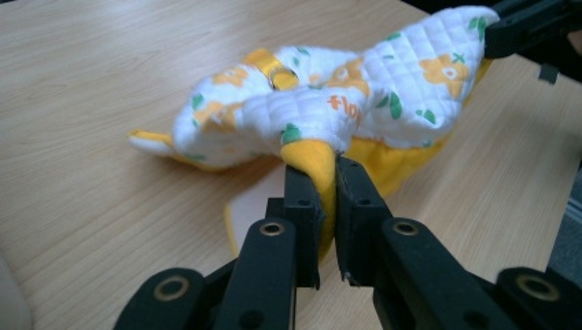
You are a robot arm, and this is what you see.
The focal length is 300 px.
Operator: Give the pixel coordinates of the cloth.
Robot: (330, 103)
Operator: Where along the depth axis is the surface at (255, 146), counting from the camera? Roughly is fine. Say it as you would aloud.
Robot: Seventeen centimetres
